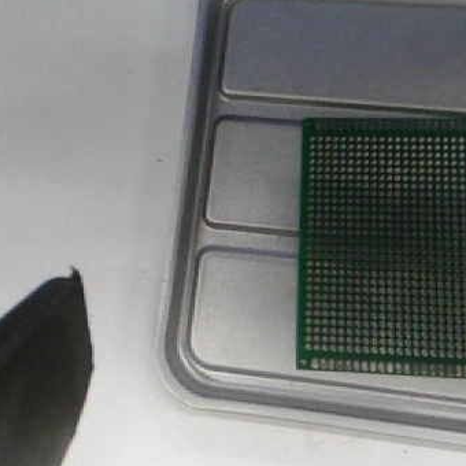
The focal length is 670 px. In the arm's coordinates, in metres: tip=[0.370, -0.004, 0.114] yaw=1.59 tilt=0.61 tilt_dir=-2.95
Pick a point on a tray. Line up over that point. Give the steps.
Tray: at (255, 274)
Going straight down, the gripper lands at: (330, 310)
Error right in the image ≈ -0.025 m
Error up in the image ≈ 0.011 m
Image right, in the arm's axes = (cos(yaw), sin(yaw)) = (cos(1.59), sin(1.59)) = (-0.019, 1.000)
Image up, in the arm's axes = (-sin(yaw), cos(yaw)) = (-1.000, -0.019)
Move = error right * image right + error up * image up = -0.025 * (-0.019, 1.000) + 0.011 * (-1.000, -0.019) = (-0.011, -0.025) m
Target = tip + move = (0.370, -0.004) + (-0.011, -0.025) = (0.359, -0.029) m
Length of the move = sqrt((-0.011)^2 + (-0.025)^2) = 0.027 m
Lined up to begin with (within 0.02 m)? 0.027 >= 0.02, so no
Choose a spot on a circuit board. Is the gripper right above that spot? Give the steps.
Circuit board: at (394, 244)
Going straight down, the gripper lands at: (330, 310)
Error right in the image ≈ 0.020 m
Error up in the image ≈ 0.020 m
Image right, in the arm's axes = (cos(yaw), sin(yaw)) = (cos(1.59), sin(1.59)) = (-0.019, 1.000)
Image up, in the arm's axes = (-sin(yaw), cos(yaw)) = (-1.000, -0.019)
Move = error right * image right + error up * image up = 0.020 * (-0.019, 1.000) + 0.020 * (-1.000, -0.019) = (-0.020, 0.020) m
Target = tip + move = (0.370, -0.004) + (-0.020, 0.020) = (0.350, 0.016) m
Length of the move = sqrt((-0.020)^2 + 0.020^2) = 0.028 m
Lined up (within 0.02 m)? 0.028 >= 0.02, so no
